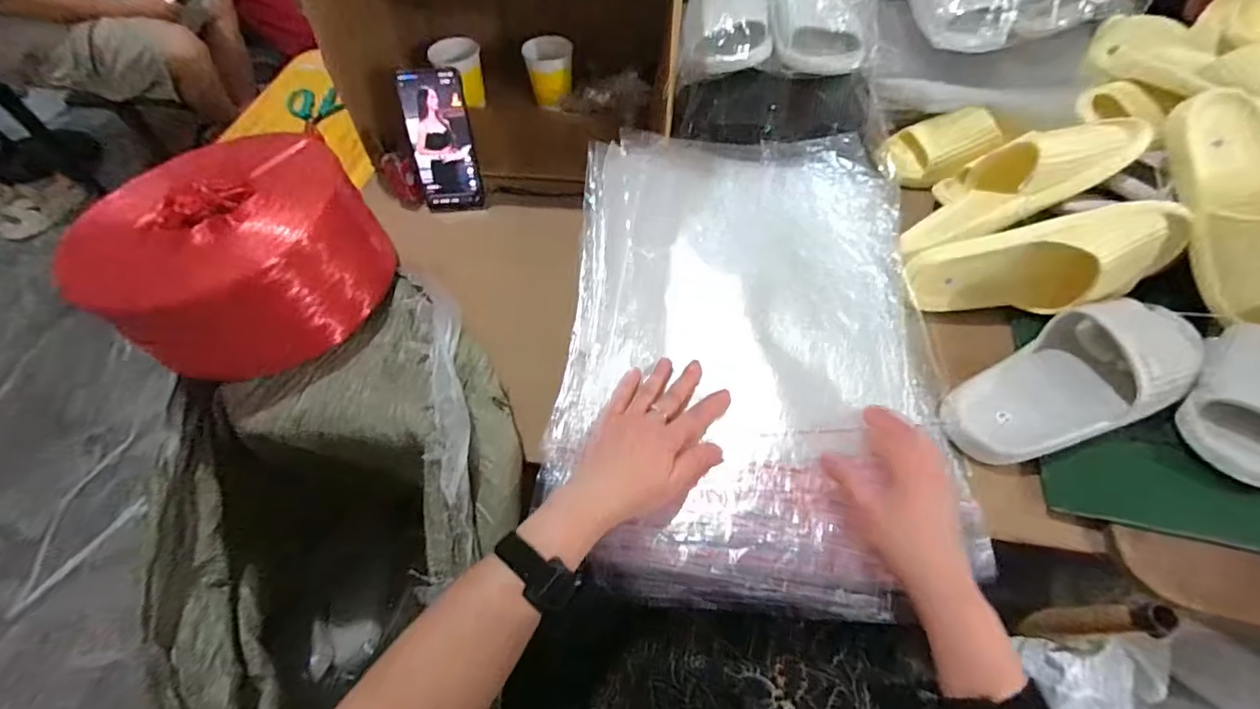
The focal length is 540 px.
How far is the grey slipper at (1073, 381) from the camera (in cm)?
50.5
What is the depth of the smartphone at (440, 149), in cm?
65.9
